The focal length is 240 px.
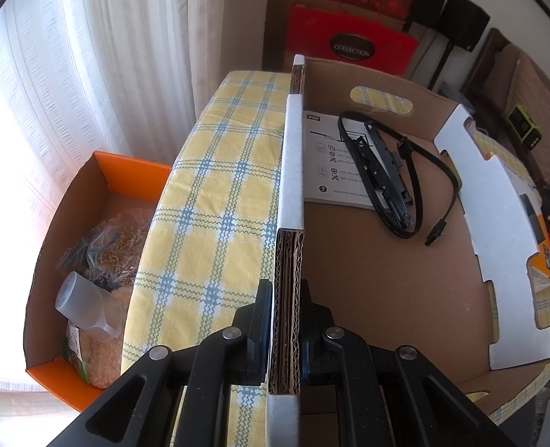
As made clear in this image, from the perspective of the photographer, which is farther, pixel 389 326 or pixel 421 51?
pixel 421 51

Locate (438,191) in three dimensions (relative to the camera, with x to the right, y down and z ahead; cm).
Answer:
(14.8, -3.0, 17.9)

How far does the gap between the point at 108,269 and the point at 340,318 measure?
10.49 inches

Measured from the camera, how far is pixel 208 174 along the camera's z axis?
0.554 ft

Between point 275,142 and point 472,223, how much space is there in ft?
0.617

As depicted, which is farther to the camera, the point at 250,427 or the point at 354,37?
the point at 354,37

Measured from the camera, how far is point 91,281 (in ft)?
0.734

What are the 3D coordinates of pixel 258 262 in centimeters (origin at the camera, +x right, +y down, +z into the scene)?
(-1.0, 2.3, 14.0)

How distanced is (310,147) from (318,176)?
3.0 centimetres

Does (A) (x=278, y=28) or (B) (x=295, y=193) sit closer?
(B) (x=295, y=193)

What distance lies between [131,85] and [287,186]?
30.5 centimetres

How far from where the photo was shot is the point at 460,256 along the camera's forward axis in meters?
0.146

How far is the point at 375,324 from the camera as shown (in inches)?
4.70

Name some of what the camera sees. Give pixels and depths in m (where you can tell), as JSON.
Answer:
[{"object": "black cable", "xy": [417, 198]}, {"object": "cardboard box", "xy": [287, 306], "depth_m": 0.079}, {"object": "leaflet", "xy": [334, 159], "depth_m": 0.175}]

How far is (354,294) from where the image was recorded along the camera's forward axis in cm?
12.8

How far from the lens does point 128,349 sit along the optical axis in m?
0.106

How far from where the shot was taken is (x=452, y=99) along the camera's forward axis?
70.5cm

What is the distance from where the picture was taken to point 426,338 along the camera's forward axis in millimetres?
115
